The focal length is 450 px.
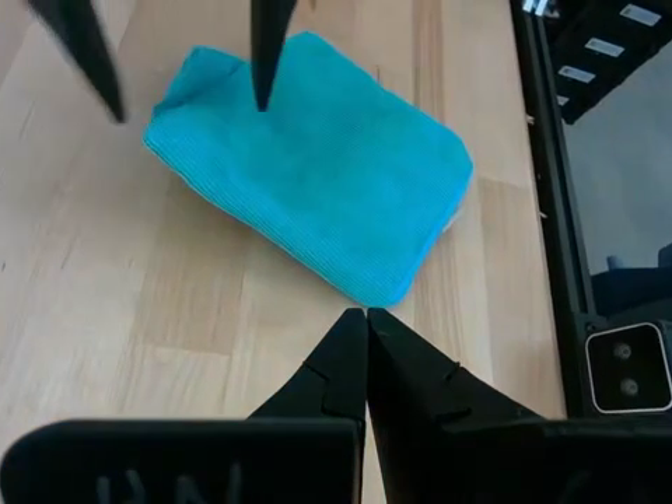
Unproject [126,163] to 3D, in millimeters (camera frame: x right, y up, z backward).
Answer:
(-113, 48, -240)

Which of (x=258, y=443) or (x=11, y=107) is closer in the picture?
(x=258, y=443)

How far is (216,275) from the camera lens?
0.754ft

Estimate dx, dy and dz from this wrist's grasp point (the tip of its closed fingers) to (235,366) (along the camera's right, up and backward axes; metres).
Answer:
(-0.055, -0.034, -0.105)

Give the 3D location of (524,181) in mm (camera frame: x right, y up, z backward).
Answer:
(132, 50, -322)

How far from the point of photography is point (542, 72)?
0.372m

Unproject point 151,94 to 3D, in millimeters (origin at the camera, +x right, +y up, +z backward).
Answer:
(-108, 92, -263)

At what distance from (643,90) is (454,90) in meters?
2.003

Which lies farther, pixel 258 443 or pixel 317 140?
pixel 317 140

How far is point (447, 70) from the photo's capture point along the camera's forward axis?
349 mm

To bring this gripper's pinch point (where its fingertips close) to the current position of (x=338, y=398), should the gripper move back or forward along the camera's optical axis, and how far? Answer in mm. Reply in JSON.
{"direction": "back", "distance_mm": 46}

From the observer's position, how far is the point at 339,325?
0.310ft

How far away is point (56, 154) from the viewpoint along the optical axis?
9.07 inches

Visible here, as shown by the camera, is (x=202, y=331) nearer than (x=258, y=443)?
No

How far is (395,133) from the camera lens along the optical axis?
0.895ft

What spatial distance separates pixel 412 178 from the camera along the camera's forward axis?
0.264 meters

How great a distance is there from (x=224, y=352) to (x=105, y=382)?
53 millimetres

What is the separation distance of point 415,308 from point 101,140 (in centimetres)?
19.5

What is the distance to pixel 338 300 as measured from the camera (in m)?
0.244

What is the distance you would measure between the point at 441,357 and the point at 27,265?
20.5 cm

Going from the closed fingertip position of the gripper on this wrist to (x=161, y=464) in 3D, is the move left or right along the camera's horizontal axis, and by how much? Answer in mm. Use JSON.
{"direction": "left", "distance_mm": 21}

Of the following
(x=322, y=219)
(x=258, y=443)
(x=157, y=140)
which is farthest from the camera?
(x=322, y=219)

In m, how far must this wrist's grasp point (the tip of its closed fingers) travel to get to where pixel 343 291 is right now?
0.130

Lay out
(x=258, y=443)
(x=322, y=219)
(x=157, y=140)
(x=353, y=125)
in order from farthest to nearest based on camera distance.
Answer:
(x=353, y=125), (x=322, y=219), (x=157, y=140), (x=258, y=443)

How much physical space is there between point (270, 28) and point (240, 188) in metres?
0.071

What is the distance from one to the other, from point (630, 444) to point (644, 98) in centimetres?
227.8

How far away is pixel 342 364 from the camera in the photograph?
0.246ft
